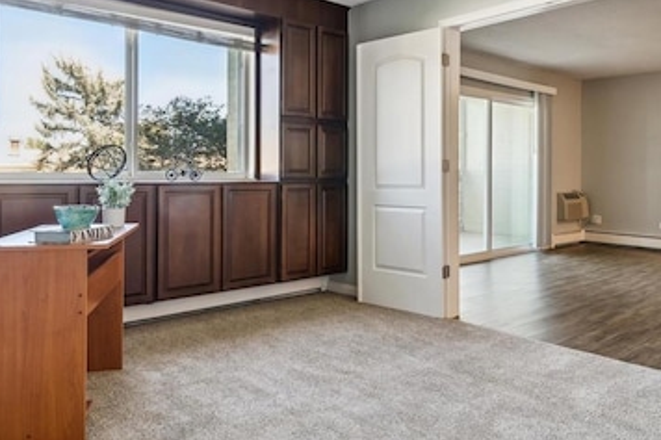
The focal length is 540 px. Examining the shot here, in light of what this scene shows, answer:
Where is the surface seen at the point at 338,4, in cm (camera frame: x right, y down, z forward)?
(9, -194, 470)

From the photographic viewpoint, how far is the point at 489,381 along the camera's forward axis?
271 centimetres

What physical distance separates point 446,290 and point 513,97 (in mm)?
4324

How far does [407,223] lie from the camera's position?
163 inches

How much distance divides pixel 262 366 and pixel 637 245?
6804mm

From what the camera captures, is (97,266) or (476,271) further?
(476,271)

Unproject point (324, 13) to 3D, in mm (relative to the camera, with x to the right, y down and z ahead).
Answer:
(-41, -1828, 4647)

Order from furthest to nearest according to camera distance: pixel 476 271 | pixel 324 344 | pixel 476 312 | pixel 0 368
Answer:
pixel 476 271 → pixel 476 312 → pixel 324 344 → pixel 0 368

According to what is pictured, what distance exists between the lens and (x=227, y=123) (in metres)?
4.60

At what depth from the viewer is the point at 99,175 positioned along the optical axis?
12.5 ft

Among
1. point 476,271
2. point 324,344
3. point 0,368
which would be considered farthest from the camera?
point 476,271

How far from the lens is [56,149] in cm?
379

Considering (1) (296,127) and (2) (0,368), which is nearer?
(2) (0,368)

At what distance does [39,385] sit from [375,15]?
3641 mm

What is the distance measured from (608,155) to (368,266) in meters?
5.55

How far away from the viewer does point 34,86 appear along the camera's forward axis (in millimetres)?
3684

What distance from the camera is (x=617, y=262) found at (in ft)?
20.8

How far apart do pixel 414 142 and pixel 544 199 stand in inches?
171

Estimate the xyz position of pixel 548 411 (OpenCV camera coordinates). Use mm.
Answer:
(969, 837, 2342)

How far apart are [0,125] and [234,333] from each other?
6.55 ft

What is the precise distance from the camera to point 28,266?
2170 millimetres

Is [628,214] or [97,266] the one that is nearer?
[97,266]

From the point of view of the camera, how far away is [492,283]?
529 cm
